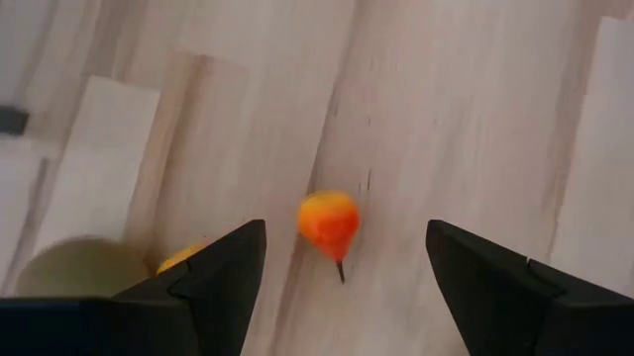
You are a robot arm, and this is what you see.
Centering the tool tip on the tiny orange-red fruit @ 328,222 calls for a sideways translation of 0.006m to the left.
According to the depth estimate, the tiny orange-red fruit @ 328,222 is 0.146m from the camera.
